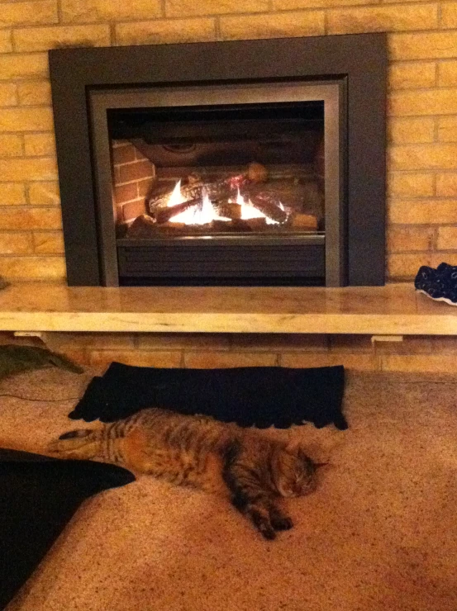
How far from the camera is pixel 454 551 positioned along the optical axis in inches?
51.8

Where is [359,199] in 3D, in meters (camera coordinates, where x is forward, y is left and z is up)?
(2.08, -0.40, 0.33)

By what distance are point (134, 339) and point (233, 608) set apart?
126cm

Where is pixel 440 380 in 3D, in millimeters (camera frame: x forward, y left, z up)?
(2148, -671, -237)

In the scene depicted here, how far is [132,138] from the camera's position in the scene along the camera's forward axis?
222cm

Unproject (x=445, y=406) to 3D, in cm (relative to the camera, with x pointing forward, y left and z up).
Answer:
(196, -63, -29)

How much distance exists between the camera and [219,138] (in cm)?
222

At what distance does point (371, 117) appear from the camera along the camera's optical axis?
2.02m

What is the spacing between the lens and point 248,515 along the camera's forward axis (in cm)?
143

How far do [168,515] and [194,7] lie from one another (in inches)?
57.9

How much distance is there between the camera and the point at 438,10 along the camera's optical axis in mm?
1952

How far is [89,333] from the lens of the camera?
91.3 inches

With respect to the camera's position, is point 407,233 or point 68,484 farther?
point 407,233

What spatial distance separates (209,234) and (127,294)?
34 centimetres

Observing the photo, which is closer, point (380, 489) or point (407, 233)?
point (380, 489)

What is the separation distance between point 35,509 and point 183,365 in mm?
931

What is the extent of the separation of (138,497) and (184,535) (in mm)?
181

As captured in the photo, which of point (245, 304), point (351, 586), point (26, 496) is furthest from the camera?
point (245, 304)

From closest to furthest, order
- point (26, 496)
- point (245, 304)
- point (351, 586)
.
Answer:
point (351, 586) → point (26, 496) → point (245, 304)

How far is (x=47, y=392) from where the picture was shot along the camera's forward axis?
7.04ft

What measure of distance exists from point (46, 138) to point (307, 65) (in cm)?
86

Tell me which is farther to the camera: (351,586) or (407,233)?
(407,233)

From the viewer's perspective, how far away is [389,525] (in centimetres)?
140
